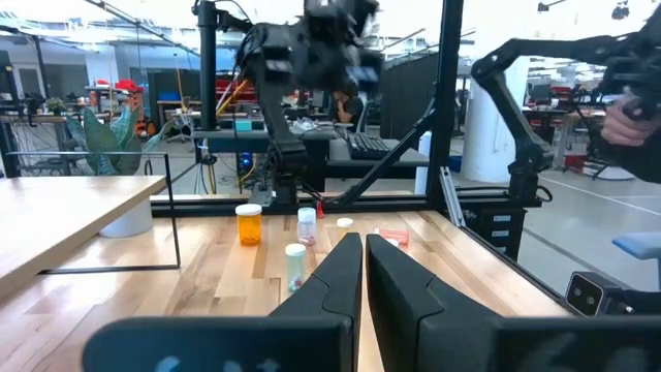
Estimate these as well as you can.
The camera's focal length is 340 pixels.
remaining gripper advance to the yellow medicine bottle located at (249,211) = 35 cm.
